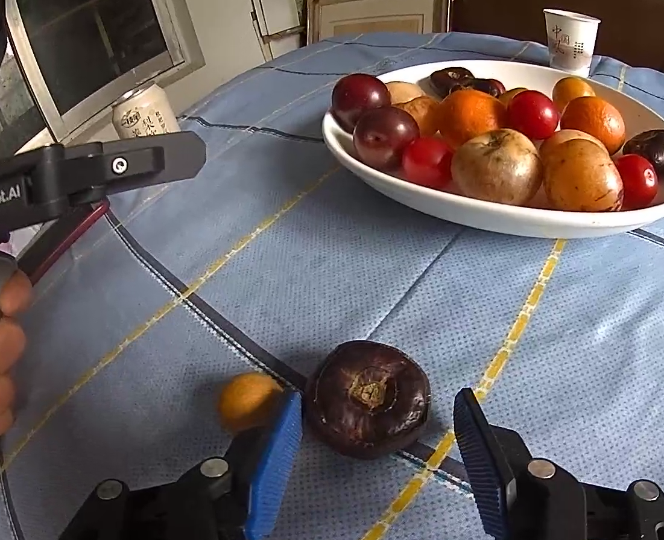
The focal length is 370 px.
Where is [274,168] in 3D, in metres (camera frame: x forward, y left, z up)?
(0.282, 0.046, 0.079)

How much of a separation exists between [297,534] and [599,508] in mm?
94

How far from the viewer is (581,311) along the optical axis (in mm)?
136

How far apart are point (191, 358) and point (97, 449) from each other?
0.07 meters

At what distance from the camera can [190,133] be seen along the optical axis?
12.9cm

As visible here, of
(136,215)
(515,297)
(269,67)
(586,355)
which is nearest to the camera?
(586,355)

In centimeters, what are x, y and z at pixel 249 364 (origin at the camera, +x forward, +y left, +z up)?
(15.8, 3.7, -4.1)

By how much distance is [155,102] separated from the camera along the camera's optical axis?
32.1 centimetres

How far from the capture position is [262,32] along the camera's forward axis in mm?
1318

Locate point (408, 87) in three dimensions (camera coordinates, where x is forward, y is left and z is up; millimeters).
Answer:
(252, -53, 138)

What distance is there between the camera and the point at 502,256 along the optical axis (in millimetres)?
168

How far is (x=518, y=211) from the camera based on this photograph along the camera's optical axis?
13.2cm

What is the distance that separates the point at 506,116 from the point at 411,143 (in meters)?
0.06

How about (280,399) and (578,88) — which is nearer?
(280,399)

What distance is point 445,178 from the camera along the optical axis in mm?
181

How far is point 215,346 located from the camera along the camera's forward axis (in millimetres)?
170

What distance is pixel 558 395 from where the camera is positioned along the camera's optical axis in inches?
4.50

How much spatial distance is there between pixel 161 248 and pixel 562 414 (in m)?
0.26

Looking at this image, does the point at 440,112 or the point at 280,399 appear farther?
the point at 440,112

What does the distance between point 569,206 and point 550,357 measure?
0.07m

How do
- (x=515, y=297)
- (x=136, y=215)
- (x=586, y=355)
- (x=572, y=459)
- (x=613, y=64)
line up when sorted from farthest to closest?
(x=613, y=64) → (x=136, y=215) → (x=515, y=297) → (x=586, y=355) → (x=572, y=459)

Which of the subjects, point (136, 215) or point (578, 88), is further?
point (136, 215)

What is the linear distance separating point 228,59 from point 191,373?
1.49 meters
